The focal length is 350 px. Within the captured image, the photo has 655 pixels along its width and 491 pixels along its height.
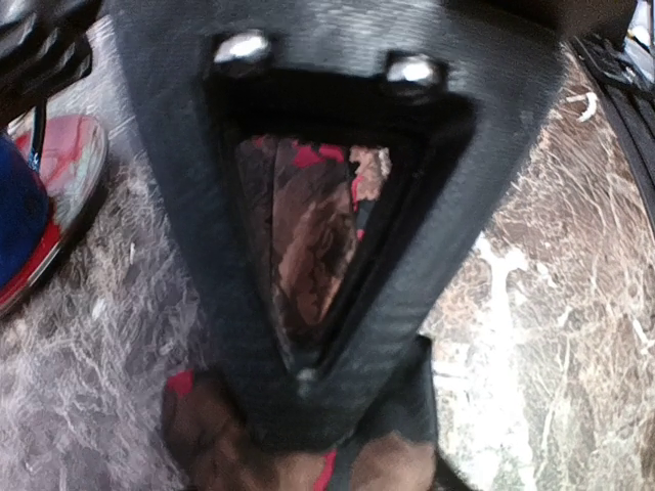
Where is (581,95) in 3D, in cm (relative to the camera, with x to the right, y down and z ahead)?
(19.3, -11.1, 19.0)

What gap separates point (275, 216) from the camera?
132mm

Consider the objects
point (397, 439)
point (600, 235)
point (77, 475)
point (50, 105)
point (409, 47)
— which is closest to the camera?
point (409, 47)

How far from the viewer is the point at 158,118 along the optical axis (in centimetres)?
3.8

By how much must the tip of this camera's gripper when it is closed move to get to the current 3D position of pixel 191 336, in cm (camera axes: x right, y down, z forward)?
(-4.9, -2.1, 2.8)

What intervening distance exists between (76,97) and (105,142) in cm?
14.5

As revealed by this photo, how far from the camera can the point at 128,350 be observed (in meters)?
0.118

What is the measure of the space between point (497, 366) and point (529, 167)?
0.105m

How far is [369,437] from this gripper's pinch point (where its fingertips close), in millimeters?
29

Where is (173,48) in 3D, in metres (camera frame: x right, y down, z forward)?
(-0.017, -0.023, 0.035)

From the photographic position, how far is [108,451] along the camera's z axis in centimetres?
9.7

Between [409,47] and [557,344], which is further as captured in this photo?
[557,344]

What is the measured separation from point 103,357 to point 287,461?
0.096m

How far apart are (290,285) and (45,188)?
15.1cm

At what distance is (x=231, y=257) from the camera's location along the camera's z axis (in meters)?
0.046

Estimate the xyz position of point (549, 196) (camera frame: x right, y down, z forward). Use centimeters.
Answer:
(11.1, -2.4, 14.3)

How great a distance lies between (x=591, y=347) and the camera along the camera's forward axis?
10.4cm

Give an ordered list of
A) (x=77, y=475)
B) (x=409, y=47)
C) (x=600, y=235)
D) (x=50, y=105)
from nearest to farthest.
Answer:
(x=409, y=47) < (x=77, y=475) < (x=600, y=235) < (x=50, y=105)

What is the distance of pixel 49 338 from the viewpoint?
12.2cm

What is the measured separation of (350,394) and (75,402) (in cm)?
12.0

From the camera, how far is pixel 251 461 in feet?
0.201

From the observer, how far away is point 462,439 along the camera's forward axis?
9.5cm

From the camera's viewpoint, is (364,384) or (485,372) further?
(485,372)

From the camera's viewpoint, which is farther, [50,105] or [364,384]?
[50,105]

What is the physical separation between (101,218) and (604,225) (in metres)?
0.252

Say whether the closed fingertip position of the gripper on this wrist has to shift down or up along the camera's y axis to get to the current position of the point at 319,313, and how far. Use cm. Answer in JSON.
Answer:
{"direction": "up", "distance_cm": 3.2}

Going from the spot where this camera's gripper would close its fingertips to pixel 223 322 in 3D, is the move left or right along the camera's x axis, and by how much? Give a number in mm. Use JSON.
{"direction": "left", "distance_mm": 16}
